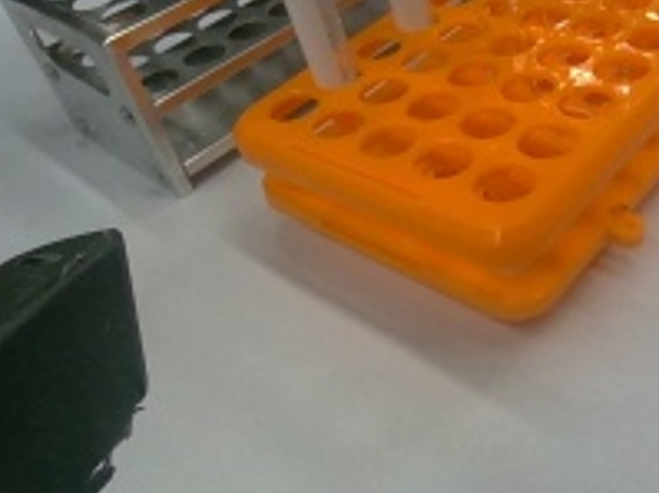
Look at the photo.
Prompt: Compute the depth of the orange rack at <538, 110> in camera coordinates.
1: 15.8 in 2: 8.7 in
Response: 2

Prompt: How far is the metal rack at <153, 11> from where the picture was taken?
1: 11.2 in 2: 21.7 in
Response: 1

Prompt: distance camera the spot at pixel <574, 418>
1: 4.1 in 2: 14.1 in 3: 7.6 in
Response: 3

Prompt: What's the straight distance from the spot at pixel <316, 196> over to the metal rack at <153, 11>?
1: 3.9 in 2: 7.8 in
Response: 1

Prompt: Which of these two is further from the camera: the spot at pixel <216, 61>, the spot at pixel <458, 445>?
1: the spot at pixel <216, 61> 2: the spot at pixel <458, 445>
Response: 1

